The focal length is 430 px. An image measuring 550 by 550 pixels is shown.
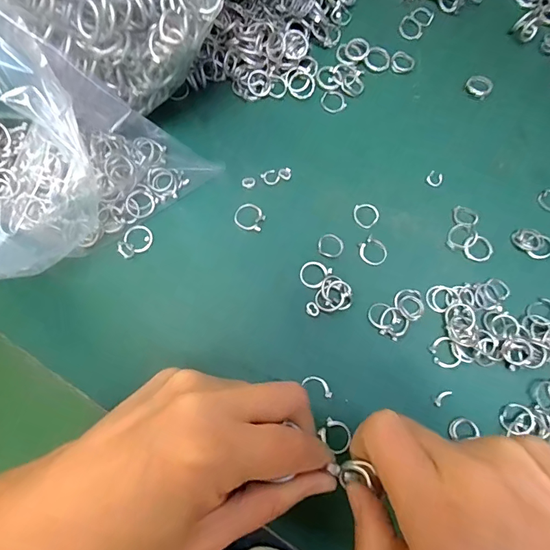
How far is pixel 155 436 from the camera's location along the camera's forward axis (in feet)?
0.500

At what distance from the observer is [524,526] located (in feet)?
0.445

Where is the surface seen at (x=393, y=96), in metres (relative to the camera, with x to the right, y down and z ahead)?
(0.107, -0.162, 0.387)

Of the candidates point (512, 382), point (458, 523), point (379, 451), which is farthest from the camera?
point (512, 382)

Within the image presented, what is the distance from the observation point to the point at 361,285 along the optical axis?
13.34 inches

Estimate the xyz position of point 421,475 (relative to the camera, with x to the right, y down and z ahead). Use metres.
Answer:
(0.051, 0.069, 0.148)

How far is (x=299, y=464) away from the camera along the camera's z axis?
0.547 ft

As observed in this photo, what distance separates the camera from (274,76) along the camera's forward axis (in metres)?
0.380

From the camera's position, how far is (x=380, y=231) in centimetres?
35.2

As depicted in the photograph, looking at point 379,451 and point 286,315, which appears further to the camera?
point 286,315

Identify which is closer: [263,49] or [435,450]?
[435,450]

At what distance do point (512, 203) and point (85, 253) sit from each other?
1.160 ft

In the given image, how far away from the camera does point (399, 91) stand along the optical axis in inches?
15.34

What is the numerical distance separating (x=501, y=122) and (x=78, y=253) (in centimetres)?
37.8

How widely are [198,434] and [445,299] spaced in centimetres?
25.0

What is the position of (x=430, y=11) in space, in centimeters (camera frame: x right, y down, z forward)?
(14.9, -25.2, 41.0)

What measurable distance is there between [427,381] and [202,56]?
0.326 meters

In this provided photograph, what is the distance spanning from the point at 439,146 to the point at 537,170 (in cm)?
8.6

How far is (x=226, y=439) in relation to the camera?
14.6 cm

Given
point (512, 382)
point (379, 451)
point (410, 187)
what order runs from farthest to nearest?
point (410, 187), point (512, 382), point (379, 451)

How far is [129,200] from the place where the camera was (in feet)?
1.128

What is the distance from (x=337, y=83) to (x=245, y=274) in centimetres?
19.4
